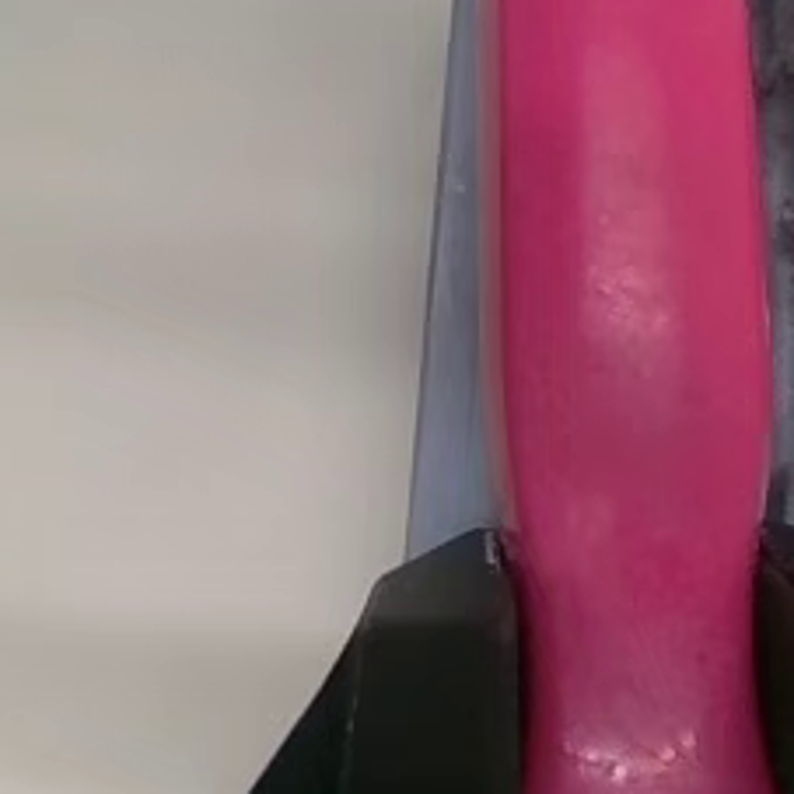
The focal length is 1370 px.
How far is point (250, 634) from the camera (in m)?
0.130
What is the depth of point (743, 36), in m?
0.100
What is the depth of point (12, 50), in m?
0.142
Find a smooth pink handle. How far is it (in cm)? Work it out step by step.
Pixel: (627, 292)
Opposite edges: (487, 296), (763, 288)
Size in the image = √((763 − 487)² + (296 − 288)²) = 276 px
Real size ≈ 1.9 cm
Depth = focal length × real size / size in the image = 1370 × 1.9 / 276 = 9.4 cm
